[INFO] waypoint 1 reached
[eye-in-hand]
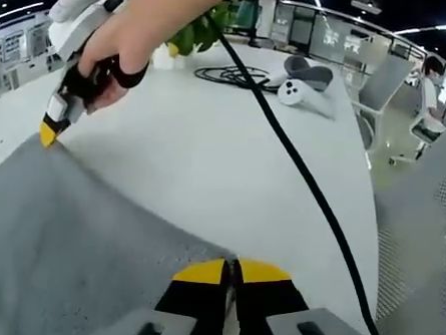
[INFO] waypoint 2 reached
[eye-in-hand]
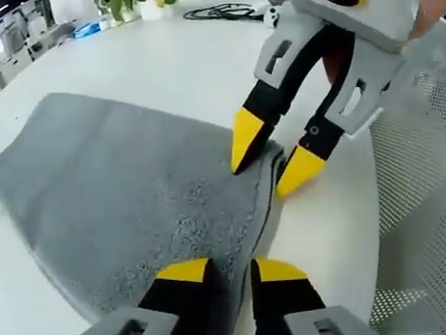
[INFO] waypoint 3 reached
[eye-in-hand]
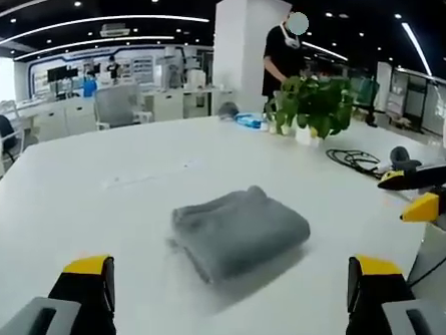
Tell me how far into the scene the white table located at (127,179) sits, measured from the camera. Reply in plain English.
Looks like 20.7 inches.
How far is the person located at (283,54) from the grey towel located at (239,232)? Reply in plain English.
About 65.2 inches apart.
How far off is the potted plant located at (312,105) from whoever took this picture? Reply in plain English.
I'd say 28.3 inches.
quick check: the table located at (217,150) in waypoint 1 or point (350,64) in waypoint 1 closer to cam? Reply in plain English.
The table located at (217,150) in waypoint 1, by the look of it.
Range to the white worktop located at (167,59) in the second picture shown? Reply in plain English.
The white worktop located at (167,59) in the second picture shown sits about 12.5 inches away.
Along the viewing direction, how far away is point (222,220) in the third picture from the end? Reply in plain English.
Looks like 7.2 inches.
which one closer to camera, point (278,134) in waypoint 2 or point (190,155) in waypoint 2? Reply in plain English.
That would be point (190,155) in waypoint 2.
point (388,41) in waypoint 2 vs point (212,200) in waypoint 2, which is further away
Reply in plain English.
The farther one is point (212,200) in waypoint 2.
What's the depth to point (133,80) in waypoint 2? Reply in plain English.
The depth is 11.0 inches.
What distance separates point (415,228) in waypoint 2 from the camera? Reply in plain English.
About 4.8 inches.
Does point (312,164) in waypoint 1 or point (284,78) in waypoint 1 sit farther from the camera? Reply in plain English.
I'd go with point (284,78) in waypoint 1.
